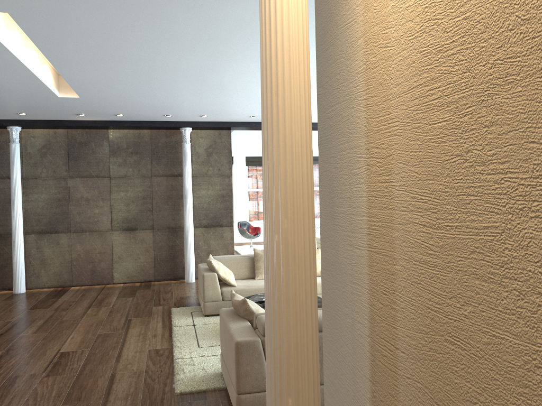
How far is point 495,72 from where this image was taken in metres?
0.95

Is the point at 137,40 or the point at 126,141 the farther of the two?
the point at 126,141

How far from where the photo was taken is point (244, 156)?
1616 cm

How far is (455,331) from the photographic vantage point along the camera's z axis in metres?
1.10

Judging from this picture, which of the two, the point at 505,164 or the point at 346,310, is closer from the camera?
the point at 505,164

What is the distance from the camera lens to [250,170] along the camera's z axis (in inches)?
652

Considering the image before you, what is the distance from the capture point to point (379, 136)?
1.47 meters

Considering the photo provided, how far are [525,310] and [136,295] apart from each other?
7437 mm

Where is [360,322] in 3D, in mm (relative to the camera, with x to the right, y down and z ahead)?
(316, 421, 1654)

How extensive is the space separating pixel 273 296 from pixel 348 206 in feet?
1.56

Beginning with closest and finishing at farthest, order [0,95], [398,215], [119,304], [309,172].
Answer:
[398,215], [309,172], [0,95], [119,304]

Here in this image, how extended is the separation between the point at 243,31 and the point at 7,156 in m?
6.25

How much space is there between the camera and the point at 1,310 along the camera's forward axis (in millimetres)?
6907

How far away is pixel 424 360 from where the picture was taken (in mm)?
1243

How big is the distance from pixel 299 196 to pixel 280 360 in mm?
514

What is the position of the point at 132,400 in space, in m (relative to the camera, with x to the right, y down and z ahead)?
(-1.09, 1.55, 3.67)

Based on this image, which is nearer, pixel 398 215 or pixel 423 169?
pixel 423 169

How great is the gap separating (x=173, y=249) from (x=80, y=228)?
172cm

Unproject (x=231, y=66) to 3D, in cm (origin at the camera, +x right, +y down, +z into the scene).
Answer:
(-43, -149, 509)

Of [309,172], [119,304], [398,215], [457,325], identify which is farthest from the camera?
[119,304]

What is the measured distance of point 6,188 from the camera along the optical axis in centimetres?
837

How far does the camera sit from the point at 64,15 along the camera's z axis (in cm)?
359

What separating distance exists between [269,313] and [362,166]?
22.9 inches
